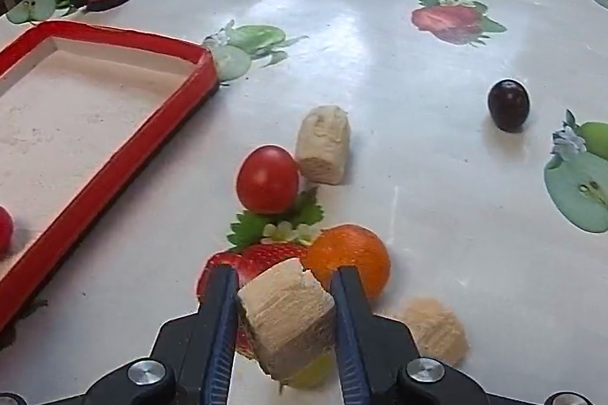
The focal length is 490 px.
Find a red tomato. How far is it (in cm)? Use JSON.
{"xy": [266, 179], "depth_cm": 23.3}
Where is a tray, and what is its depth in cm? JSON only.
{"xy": [126, 155], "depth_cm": 25.8}
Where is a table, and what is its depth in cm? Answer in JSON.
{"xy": [427, 84], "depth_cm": 30.4}
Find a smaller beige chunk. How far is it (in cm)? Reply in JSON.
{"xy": [288, 319], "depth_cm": 10.6}
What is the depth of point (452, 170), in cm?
25.1
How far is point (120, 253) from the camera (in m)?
0.242
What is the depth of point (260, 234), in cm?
24.0
